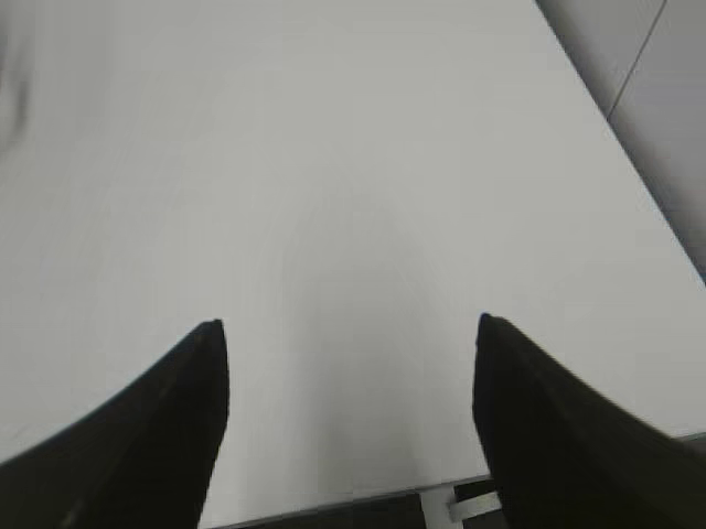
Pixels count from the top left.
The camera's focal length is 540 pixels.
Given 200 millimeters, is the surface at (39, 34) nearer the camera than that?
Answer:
No.
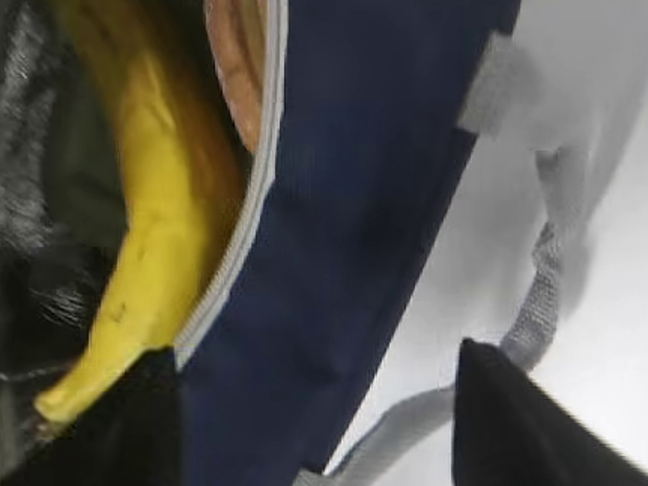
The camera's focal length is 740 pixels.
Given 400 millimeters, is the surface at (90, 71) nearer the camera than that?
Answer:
Yes.
